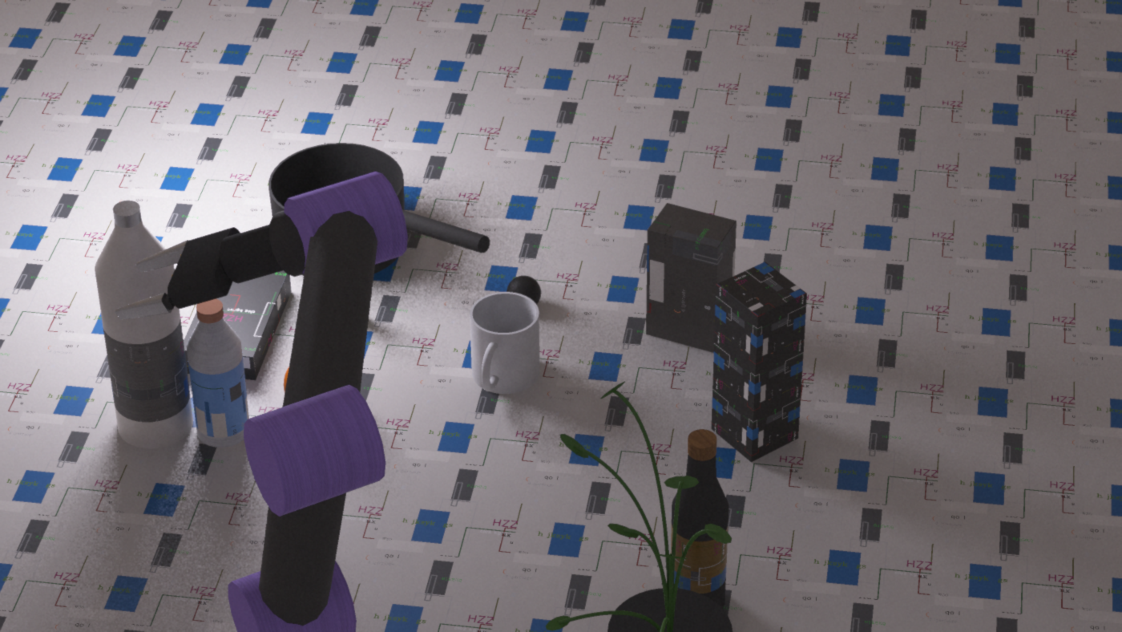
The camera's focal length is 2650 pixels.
From where this photo was taken, how far away is the mug near <505, 342>?
A: 1.76 m
B: 3.10 m
Answer: B
camera distance: the surface at <785, 37> less than the box near <758, 361>?
A: No
B: Yes
Answer: A
How far away from the viewer does the surface at <381, 494> sit?
A: 3.01 m
B: 4.90 m
C: 7.98 m
D: 1.85 m
Answer: A
Tell me the distance between the camera and the bottle near <142, 341>.
A: 1.64 m
B: 9.82 m
C: 5.41 m
D: 2.98 m
Answer: D
